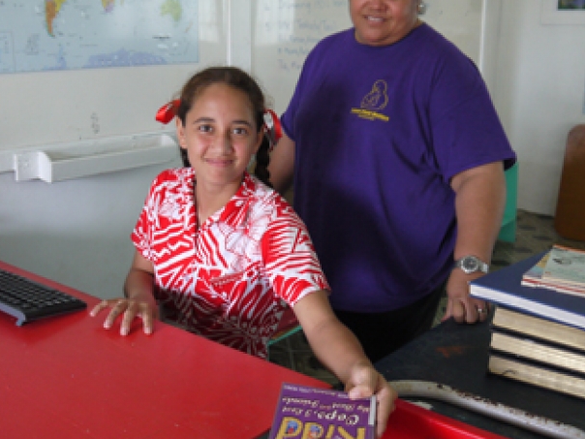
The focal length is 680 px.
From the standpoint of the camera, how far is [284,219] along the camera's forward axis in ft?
4.51

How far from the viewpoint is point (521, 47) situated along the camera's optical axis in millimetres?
5457

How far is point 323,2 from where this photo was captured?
3.43 m

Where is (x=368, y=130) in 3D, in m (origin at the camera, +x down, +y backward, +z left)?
(-0.22, -1.69, -0.19)

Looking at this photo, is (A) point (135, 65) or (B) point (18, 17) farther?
(A) point (135, 65)

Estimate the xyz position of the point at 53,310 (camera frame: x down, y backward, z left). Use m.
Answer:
(0.18, -1.30, 0.47)

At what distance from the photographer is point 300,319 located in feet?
4.06

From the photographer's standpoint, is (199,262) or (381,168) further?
(381,168)

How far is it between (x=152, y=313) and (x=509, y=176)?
3795mm

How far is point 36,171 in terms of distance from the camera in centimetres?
235

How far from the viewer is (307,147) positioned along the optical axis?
1808 mm

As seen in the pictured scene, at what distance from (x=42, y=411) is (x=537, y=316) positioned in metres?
0.79

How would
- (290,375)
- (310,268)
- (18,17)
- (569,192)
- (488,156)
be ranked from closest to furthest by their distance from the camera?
(290,375), (310,268), (488,156), (18,17), (569,192)

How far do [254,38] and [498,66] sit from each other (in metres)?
3.07

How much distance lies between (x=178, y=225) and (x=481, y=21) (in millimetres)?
3962

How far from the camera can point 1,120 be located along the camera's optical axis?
7.37 feet

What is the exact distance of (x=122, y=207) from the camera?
2748 mm

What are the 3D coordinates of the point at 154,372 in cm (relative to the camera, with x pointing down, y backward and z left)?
(25, -108, 22)

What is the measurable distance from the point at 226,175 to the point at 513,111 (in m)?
4.68

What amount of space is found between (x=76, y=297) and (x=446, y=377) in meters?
0.74

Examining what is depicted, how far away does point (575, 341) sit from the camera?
111 cm

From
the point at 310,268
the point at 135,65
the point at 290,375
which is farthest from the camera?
the point at 135,65

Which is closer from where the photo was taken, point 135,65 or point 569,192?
point 135,65
